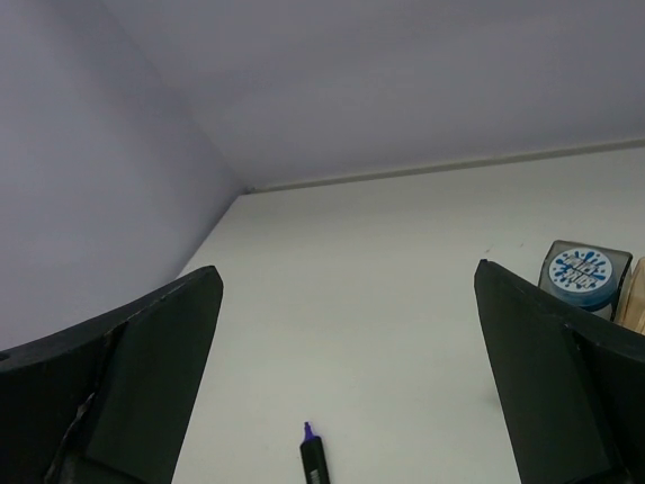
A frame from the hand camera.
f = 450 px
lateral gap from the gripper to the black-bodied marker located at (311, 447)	left 0.050 meters
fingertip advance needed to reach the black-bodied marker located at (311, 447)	0.037 meters
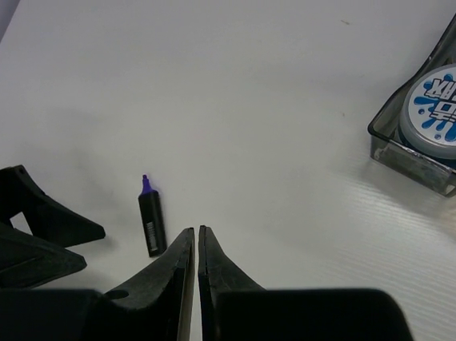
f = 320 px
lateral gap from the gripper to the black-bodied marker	left 0.056 meters
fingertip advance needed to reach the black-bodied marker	0.126 meters
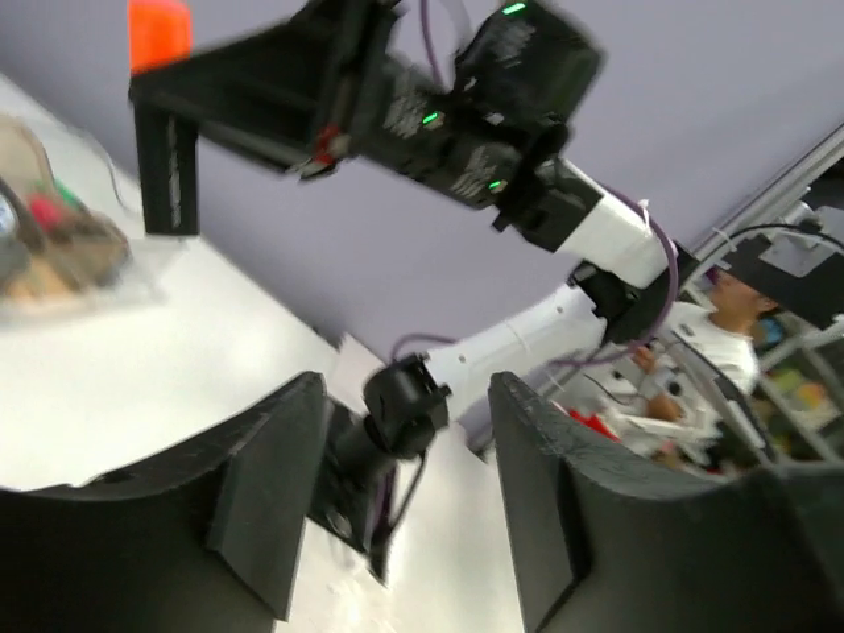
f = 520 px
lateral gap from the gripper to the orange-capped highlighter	left 0.103 meters
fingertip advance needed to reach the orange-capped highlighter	0.148 meters
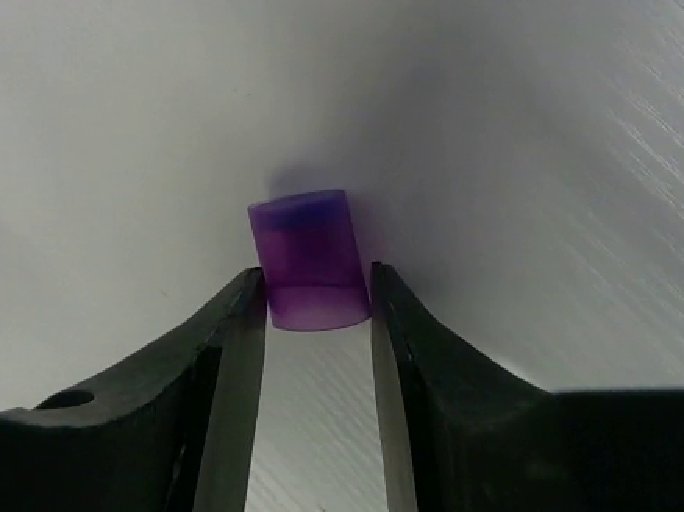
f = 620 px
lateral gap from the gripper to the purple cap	left 0.003 meters
